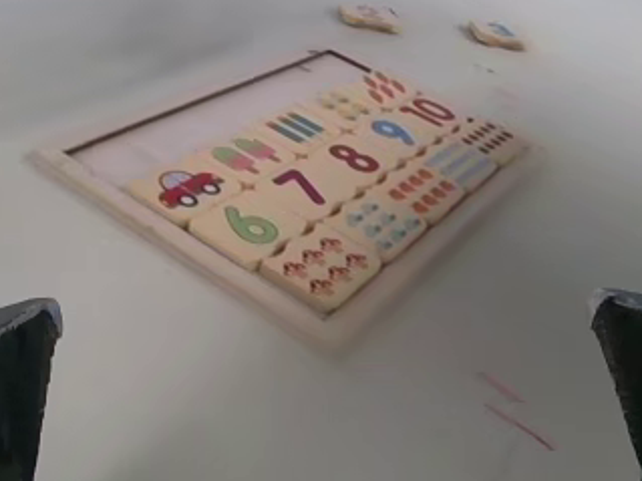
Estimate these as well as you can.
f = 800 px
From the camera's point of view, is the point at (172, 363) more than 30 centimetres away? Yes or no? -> no
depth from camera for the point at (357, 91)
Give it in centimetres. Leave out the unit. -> 37.1
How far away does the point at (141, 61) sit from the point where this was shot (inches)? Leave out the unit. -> 13.8
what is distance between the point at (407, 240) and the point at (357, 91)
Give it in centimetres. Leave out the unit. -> 11.7
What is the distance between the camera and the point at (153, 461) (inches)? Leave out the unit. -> 7.1
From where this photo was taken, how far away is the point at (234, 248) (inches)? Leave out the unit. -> 9.8
